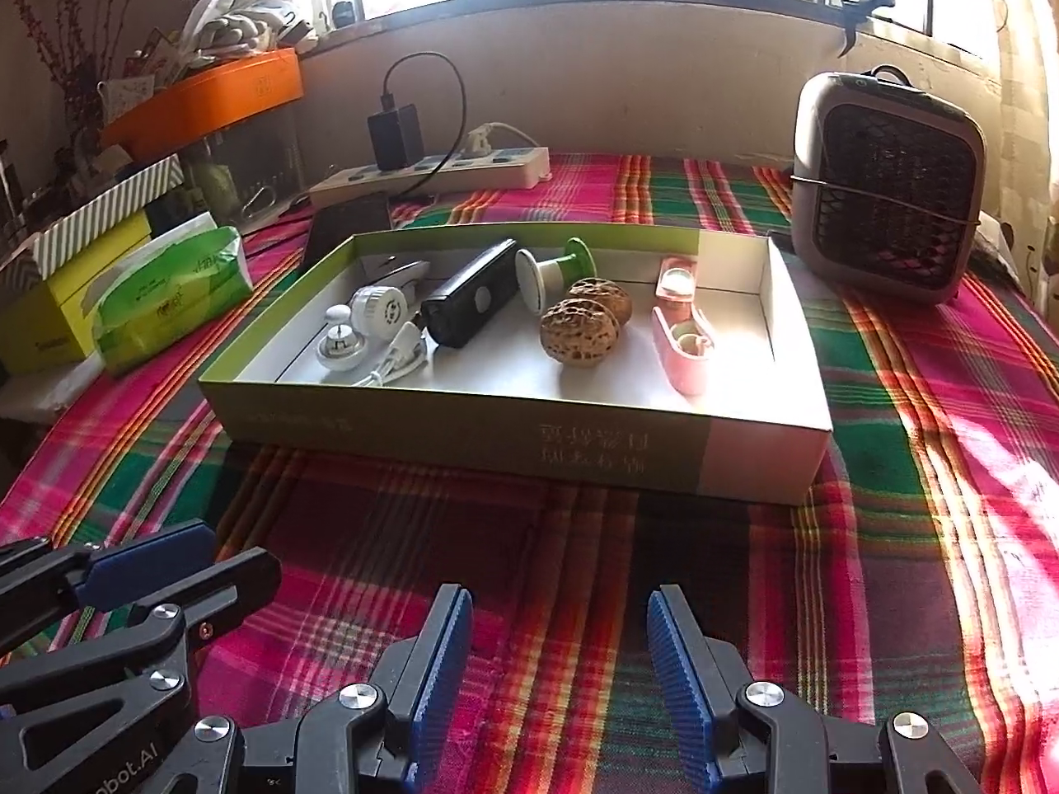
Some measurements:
From the image, the width of the walnut @ column 579, row 332 is estimated at 3.1 centimeters.
In the comparison between the box @ column 497, row 406 and the walnut @ column 579, row 332, the closer to the camera is the box.
From the lens, the small grey fan heater is about 19.0 centimeters away.
The walnut @ column 579, row 332 and the small grey fan heater @ column 890, row 161 are 20.6 centimeters apart.
